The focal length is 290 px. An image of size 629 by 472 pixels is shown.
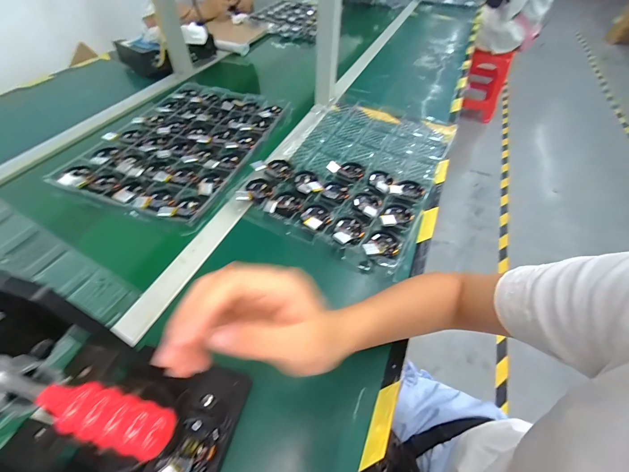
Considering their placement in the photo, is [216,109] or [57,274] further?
[216,109]

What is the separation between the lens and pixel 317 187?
0.504 meters

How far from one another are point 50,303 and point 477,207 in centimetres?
179.6

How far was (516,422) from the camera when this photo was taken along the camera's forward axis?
1.259ft

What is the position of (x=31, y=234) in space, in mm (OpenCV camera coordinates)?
(-423, -2, 434)

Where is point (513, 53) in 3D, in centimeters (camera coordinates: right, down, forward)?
(142.6, -130.8, 207.8)

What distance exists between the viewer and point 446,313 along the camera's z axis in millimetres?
315

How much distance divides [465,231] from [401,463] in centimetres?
127.6

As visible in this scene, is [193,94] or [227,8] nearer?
[193,94]

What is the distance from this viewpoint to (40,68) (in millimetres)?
1822

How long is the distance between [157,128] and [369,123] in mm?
476

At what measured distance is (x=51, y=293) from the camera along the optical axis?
17.2 centimetres

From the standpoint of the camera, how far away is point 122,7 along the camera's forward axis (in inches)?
69.37

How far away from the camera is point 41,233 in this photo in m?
0.435

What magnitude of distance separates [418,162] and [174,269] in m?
0.485

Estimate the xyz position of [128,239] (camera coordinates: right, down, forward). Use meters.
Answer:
(-0.298, 0.005, 0.465)

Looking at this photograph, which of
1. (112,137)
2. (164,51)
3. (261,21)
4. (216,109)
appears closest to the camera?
(112,137)

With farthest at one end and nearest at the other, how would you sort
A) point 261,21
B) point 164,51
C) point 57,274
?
point 261,21 > point 164,51 > point 57,274

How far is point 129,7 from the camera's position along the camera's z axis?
176.7 centimetres

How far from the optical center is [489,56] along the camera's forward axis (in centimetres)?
217.0

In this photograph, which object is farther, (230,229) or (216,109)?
(216,109)

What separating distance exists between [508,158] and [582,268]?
7.092ft

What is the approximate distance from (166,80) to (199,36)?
0.580 feet
